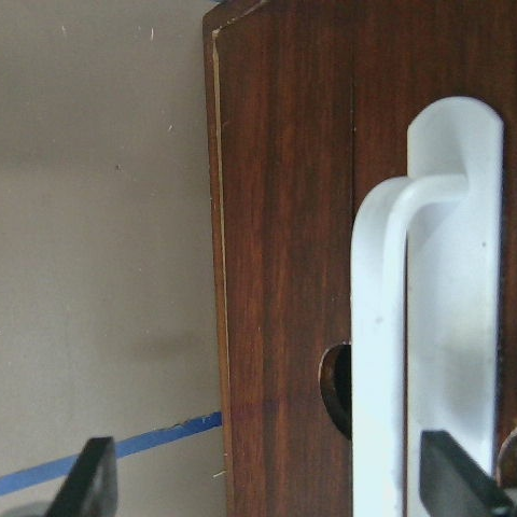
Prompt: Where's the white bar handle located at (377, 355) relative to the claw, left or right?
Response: Right, I think.

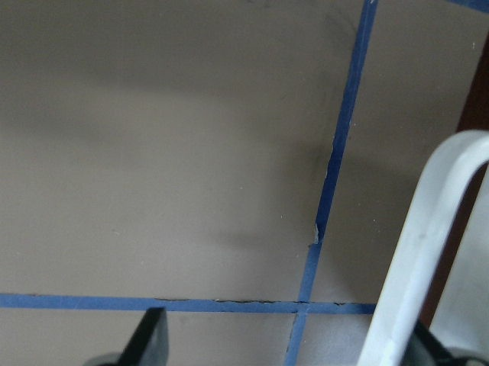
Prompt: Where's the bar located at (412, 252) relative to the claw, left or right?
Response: Right, I think.

